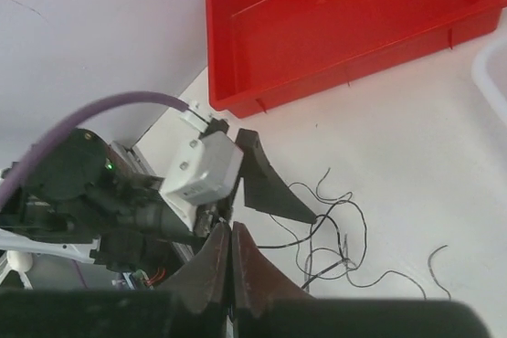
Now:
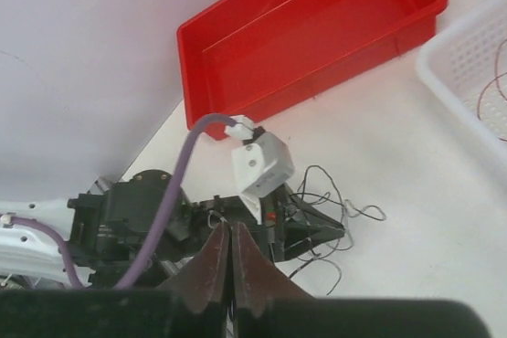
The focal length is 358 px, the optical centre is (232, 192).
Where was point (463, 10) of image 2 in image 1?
out of view
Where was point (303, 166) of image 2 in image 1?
[326, 160]
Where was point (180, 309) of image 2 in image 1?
on the gripper
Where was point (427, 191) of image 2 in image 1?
[459, 204]
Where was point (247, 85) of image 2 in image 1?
[276, 60]
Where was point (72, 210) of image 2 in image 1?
moved
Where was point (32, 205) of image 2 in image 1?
moved
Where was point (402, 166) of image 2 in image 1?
[435, 173]
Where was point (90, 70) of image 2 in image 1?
[110, 28]
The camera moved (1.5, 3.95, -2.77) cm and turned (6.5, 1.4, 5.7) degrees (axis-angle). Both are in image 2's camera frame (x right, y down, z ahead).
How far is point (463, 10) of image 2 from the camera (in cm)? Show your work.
Same point in image 1: out of view, so can't triangulate
Estimated depth ≈ 54.4 cm
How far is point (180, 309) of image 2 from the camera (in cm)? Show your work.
Same point in image 1: it moves with the camera, so can't triangulate
Estimated depth ≈ 4.0 cm
